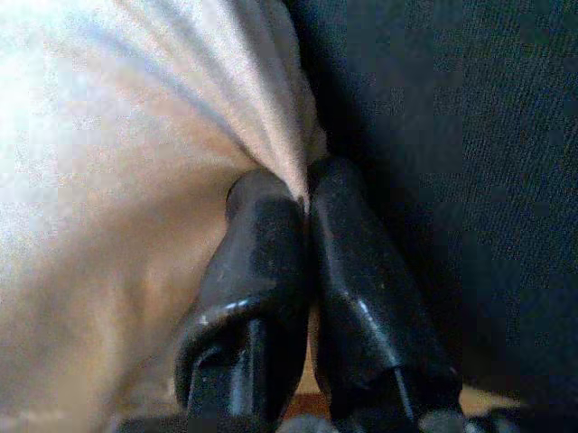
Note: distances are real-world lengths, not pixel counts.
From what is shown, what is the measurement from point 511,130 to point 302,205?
0.052 m

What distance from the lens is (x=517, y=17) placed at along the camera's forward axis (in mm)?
74

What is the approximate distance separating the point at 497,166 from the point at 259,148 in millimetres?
59

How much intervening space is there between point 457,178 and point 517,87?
0.026m

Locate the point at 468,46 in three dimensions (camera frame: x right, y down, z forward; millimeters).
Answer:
(42, -38, 82)

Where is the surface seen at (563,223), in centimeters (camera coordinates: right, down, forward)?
(6.6, 0.3, 8.4)

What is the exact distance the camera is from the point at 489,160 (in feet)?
0.294

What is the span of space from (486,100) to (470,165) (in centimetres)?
1.7

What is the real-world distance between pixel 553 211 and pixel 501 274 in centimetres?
2.5

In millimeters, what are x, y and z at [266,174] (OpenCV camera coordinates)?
(-4, -9, 84)

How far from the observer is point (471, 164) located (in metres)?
0.093

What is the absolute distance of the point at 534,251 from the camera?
9.2cm

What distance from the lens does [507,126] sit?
84 mm

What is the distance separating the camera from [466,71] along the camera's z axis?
0.276 feet

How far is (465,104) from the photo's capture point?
0.087 meters

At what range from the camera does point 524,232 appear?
9.2 centimetres

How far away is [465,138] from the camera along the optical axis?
91 millimetres
